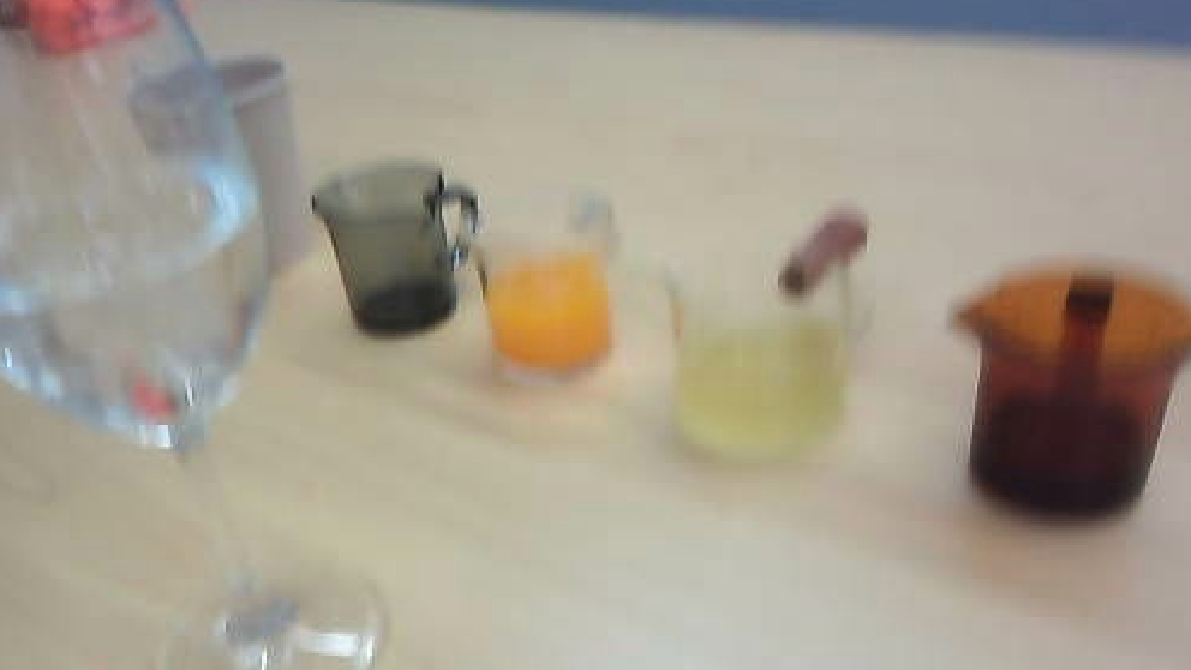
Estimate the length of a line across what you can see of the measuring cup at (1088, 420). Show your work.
Real span ≈ 7.4 cm
Edge pixels: (1082, 270), (1093, 512)
Apparent span = √((1093 − 1082)² + (512 − 270)²) = 242 px
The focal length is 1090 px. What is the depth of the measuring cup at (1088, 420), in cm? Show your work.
Distance from the camera = focal length × real span ÷ apparent span = 1090 × 7.4 ÷ 242 = 33.3 cm
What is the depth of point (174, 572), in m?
0.383
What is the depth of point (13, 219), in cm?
22.8
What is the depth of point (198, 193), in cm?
24.1
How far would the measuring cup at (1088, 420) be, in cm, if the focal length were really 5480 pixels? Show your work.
Distance from the camera = focal length × real span ÷ apparent span = 5480 × 7.4 ÷ 242 = 167.6 cm
